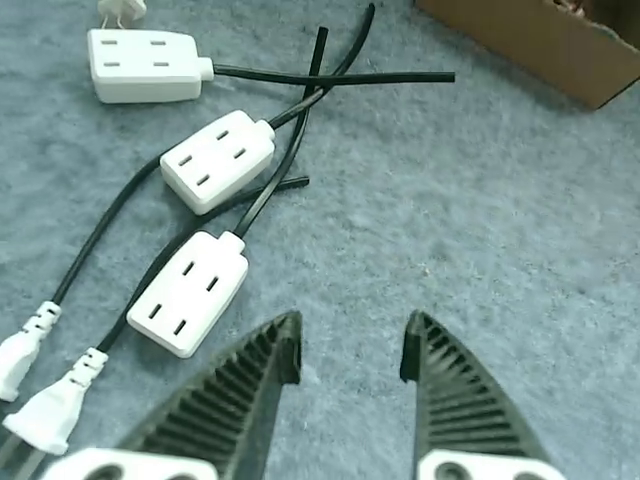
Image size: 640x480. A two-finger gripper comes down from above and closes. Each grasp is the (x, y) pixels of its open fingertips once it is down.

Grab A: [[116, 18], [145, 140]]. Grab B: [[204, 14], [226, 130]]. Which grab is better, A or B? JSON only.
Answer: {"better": "A", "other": "slips"}

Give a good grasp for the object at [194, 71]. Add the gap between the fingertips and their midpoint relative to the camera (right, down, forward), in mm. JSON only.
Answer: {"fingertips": [[84, 126], [213, 43]], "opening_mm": 81, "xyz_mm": [-89, -80, 228]}

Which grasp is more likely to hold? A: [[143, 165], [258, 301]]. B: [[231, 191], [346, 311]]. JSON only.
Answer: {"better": "A", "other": "finger_hits_object"}

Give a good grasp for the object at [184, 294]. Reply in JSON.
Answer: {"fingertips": [[200, 115], [296, 211]]}

